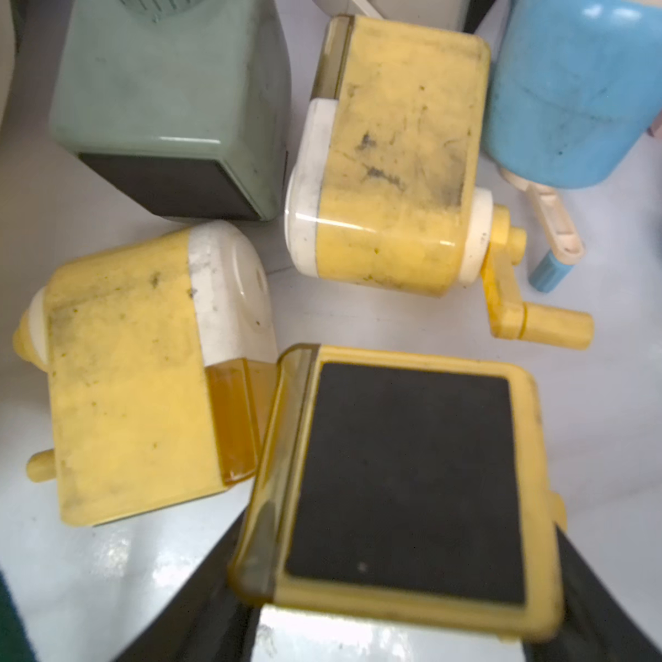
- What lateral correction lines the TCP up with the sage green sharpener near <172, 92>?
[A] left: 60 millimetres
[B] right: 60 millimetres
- A
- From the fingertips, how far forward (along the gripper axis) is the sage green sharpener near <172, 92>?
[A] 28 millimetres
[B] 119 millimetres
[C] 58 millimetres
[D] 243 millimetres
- C
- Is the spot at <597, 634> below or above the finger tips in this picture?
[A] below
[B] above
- A
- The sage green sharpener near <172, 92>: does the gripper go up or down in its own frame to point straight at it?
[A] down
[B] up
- B
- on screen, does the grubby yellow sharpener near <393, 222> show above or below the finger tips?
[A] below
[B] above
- B
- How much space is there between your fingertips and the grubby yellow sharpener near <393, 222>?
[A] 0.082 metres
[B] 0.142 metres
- A
